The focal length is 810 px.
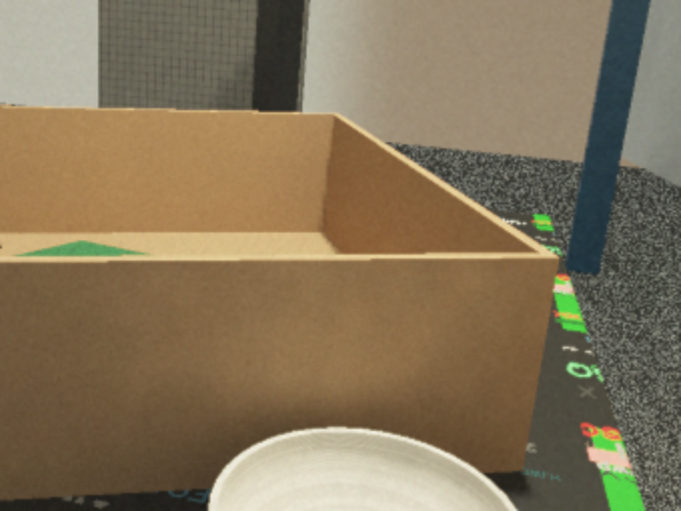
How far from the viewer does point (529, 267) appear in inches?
16.01

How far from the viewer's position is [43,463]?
0.373 metres

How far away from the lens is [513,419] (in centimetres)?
43.5

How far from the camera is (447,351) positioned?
0.411 meters

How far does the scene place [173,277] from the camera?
359mm

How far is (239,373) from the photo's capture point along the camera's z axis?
1.260 feet

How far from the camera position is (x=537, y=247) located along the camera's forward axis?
0.422 meters

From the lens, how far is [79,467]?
14.90 inches

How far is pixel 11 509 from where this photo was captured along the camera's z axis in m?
0.368
